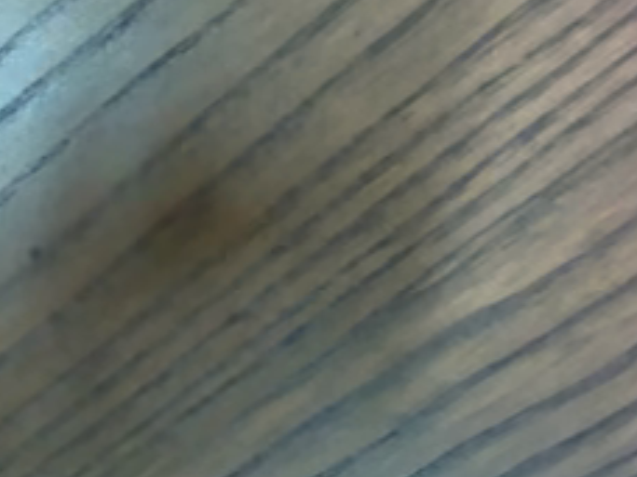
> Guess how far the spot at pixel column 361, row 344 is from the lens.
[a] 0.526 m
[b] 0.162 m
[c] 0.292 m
b
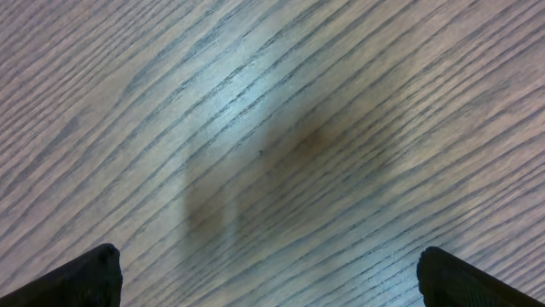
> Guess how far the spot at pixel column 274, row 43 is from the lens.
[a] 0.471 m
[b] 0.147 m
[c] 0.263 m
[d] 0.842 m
b
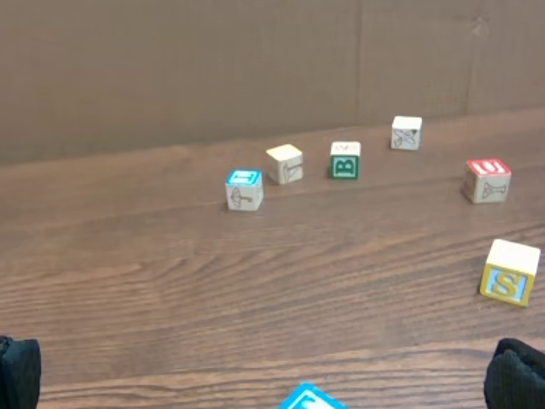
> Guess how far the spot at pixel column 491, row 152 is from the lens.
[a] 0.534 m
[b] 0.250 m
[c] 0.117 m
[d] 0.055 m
a
